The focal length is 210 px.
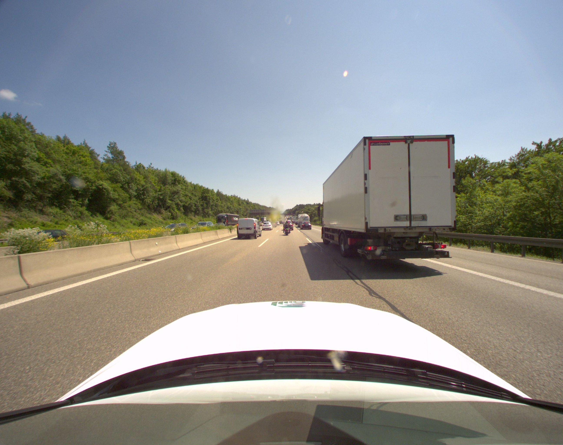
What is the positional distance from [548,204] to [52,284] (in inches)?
1101

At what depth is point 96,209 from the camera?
39.2 m

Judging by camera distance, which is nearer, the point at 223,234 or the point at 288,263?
the point at 288,263

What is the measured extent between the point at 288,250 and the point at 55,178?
3956 centimetres

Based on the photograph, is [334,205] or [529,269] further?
[334,205]

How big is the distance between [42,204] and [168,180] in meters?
39.1

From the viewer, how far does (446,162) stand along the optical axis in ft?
18.9

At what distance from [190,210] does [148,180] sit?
59.3 ft

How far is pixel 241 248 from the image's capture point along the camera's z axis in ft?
39.8

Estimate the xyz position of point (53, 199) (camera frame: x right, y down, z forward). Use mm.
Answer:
(-36652, -3461, 33318)

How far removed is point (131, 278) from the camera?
231 inches

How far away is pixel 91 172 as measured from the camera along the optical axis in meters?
39.5

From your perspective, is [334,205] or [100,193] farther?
[100,193]

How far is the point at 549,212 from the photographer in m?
15.4

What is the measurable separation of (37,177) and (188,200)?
42504 millimetres

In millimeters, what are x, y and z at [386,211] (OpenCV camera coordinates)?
(2754, -256, 5756)

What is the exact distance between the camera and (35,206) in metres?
30.9

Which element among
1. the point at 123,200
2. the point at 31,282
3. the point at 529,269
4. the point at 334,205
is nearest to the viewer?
the point at 31,282

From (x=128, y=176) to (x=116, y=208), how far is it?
1026 centimetres

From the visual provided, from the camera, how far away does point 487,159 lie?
4352cm

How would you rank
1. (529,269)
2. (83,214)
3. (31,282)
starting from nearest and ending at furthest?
(31,282), (529,269), (83,214)

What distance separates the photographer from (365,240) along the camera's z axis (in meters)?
7.69

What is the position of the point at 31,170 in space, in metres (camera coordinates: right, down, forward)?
(-34.71, -6.91, 28.76)
